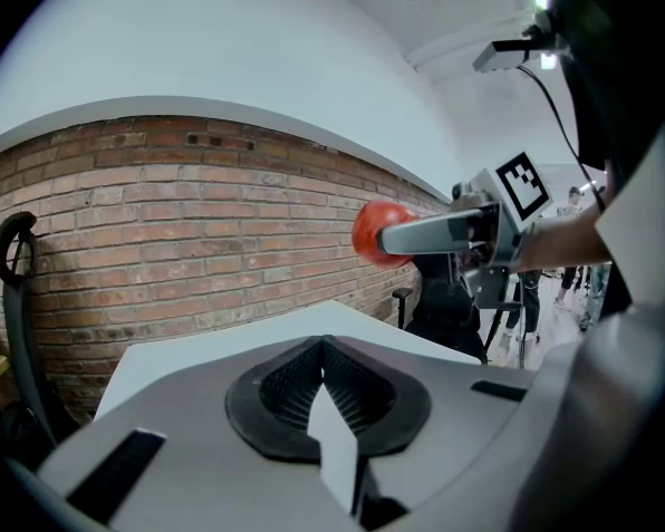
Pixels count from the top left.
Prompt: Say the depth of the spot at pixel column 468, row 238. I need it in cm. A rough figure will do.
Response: around 12 centimetres

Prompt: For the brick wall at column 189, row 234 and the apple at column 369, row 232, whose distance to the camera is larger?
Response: the brick wall

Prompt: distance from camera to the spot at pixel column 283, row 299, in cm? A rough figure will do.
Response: around 63 centimetres

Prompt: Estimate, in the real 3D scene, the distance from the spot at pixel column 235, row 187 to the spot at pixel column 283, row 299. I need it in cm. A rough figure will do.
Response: around 44 centimetres

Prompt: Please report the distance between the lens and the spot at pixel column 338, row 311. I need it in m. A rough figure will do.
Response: around 0.68 metres

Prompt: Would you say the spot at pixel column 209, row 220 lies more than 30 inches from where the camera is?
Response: no

